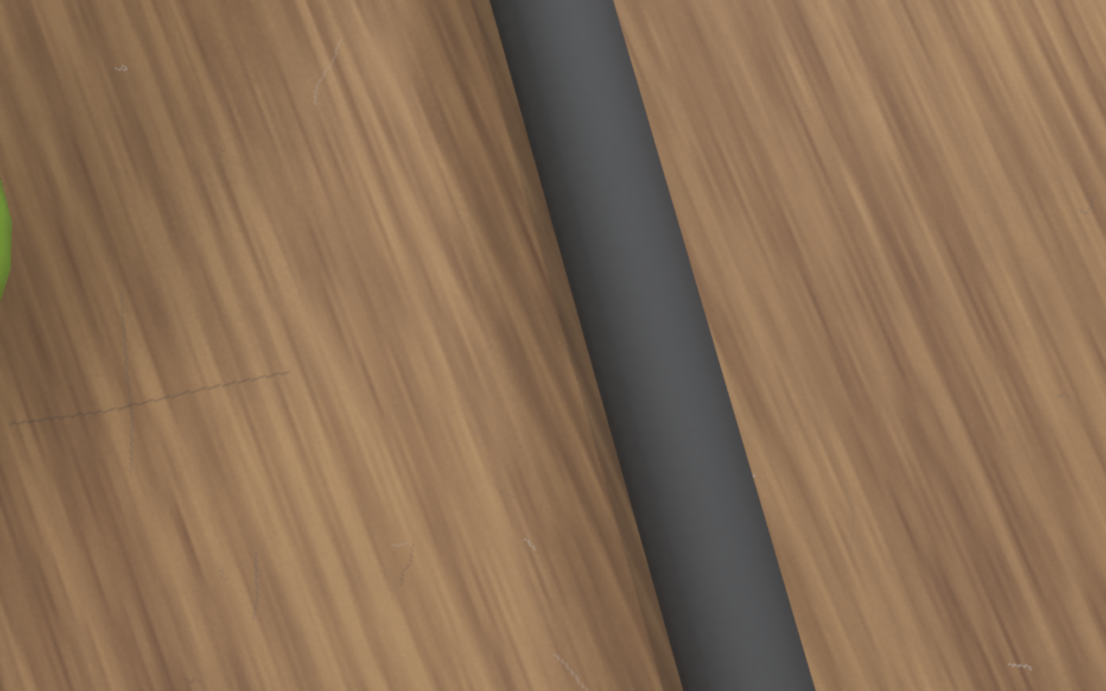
What distance separates pixel [687, 686] from the camera?
=> 0.537 m
From where this photo was taken, how far away is pixel [555, 155]?
=> 0.560 m
Estimate the camera's range to pixel [977, 655].
=> 0.556 m
Find the depth of pixel [713, 576].
=> 0.534 m
Estimate how far from the lens pixel [610, 28] is.
=> 0.568 m
How much distance separates the camera from pixel [578, 307]?
=> 0.559 m
Could you work out the distance between pixel [578, 307] and pixel [568, 482]?
=> 0.036 m
